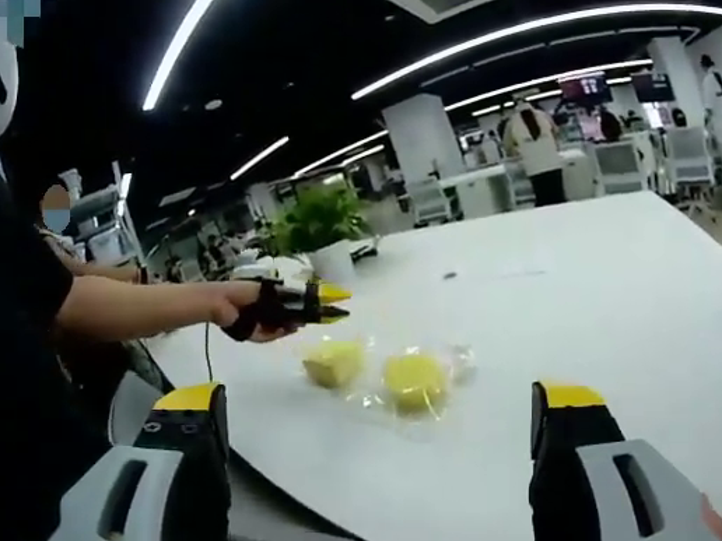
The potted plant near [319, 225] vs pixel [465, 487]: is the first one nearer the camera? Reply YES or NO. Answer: NO.
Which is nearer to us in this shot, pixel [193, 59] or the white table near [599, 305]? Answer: white table near [599, 305]
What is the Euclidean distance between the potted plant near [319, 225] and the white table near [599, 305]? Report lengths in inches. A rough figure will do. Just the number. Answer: 31
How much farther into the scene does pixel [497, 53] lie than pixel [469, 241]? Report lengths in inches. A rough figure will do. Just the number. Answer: 108
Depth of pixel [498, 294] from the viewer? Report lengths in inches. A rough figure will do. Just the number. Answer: 21
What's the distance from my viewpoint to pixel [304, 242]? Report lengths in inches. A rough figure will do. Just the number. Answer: 38
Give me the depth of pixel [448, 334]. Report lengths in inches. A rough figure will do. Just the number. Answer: 19
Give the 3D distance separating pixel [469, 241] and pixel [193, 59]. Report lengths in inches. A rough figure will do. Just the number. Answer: 120
